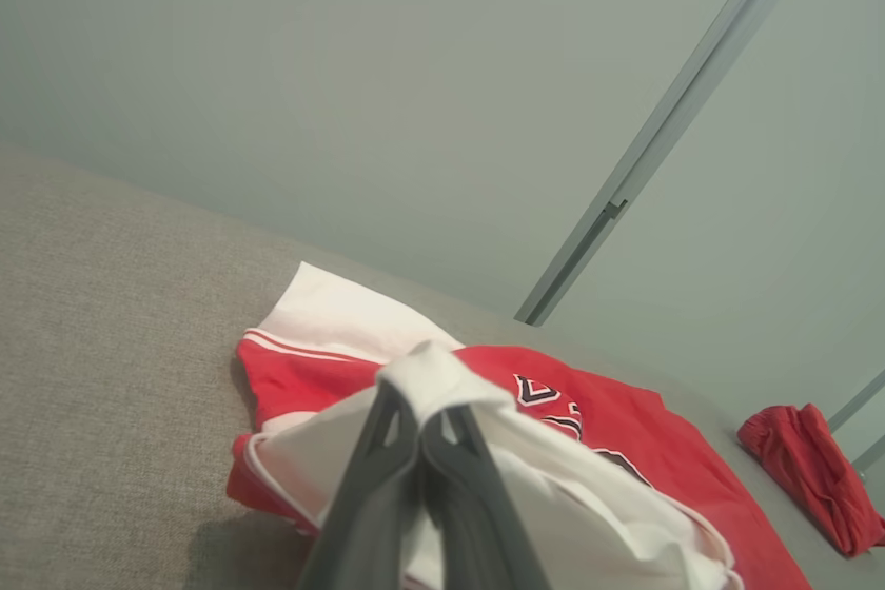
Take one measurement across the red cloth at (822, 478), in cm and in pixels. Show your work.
True size ≈ 6.0 cm
Edges: (796, 503), (845, 458)
Apparent size = √((845 - 796)² + (503 - 458)²) = 67 px
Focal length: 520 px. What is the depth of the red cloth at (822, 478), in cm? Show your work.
Distance = focal length · true size / apparent size = 520 · 6.0 / 67 = 46.6 cm
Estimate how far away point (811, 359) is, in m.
1.131
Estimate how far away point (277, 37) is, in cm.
58.7
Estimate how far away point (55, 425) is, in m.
0.183
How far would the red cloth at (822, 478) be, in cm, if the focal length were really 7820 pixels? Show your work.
Distance = focal length · true size / apparent size = 7820 · 6.0 / 67 = 700.3 cm
